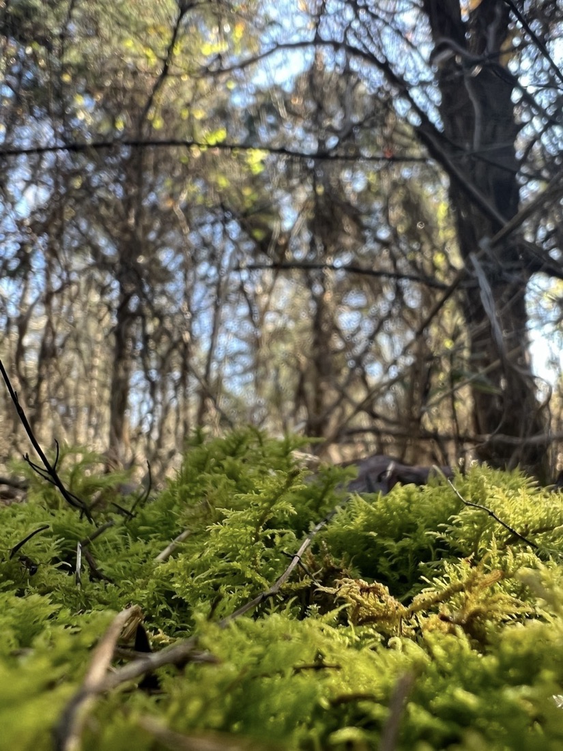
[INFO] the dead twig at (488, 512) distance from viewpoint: 19.2 centimeters
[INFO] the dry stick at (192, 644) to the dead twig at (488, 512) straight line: 10.8 centimeters
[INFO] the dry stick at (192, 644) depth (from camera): 12.8 centimeters
